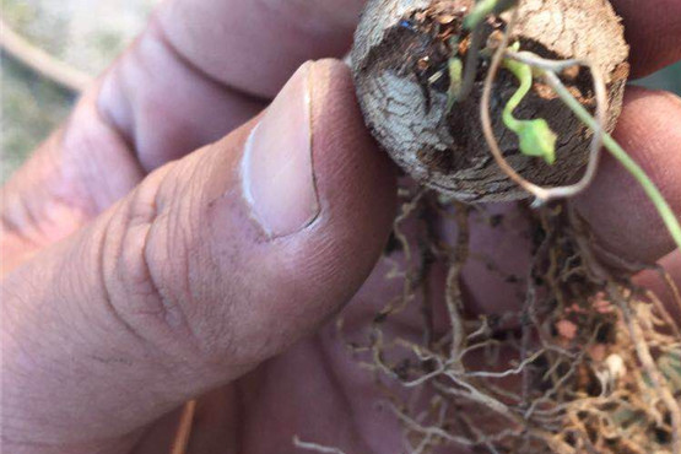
### I'm curious how wide the small green sprout at pixel <528, 129> is. Report lengths in millimeters. A rough figure will do.
around 4 millimetres

